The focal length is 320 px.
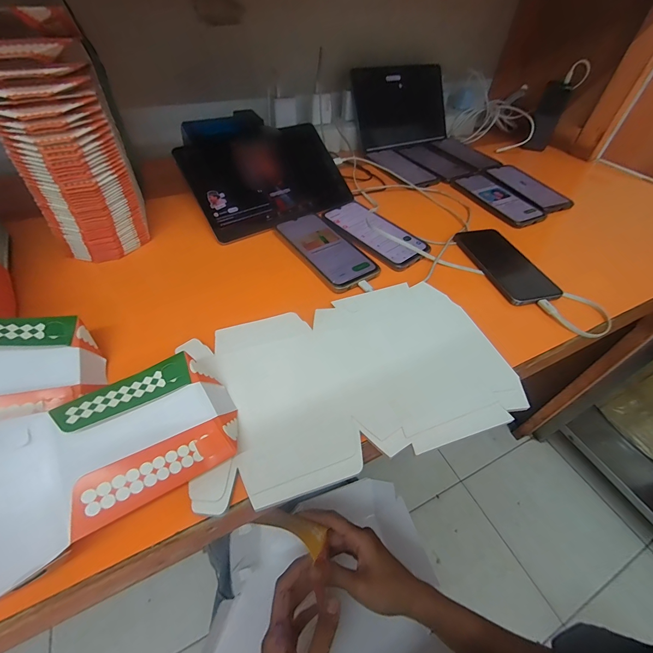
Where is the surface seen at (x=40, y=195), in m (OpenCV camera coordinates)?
(-0.338, -0.154, 0.375)

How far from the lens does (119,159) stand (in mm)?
390

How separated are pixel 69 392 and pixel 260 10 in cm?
69.0

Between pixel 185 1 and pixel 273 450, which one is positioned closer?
pixel 273 450

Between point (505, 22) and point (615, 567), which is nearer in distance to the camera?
point (505, 22)

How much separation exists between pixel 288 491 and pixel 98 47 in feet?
2.301

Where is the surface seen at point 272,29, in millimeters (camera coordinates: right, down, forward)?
(-101, -555, 593)

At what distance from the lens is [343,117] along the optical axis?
0.708 meters

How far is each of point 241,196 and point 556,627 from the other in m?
1.223

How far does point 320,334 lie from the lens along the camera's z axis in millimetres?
363

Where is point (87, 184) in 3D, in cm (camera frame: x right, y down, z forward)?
(-28.0, -16.6, 37.2)

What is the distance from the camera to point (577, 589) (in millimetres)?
853

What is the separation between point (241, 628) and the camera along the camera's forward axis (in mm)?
361

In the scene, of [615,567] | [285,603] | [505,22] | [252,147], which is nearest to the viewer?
[285,603]

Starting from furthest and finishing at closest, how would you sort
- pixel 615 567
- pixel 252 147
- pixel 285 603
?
pixel 615 567, pixel 252 147, pixel 285 603

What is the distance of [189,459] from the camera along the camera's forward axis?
24.1 cm

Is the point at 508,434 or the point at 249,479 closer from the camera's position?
the point at 249,479

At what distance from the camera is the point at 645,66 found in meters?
0.609

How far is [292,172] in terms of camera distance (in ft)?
1.718

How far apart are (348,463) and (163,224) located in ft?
1.433

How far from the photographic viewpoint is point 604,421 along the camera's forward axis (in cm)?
102.4

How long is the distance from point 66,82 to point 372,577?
1.966 feet

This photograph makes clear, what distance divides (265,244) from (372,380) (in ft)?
0.878
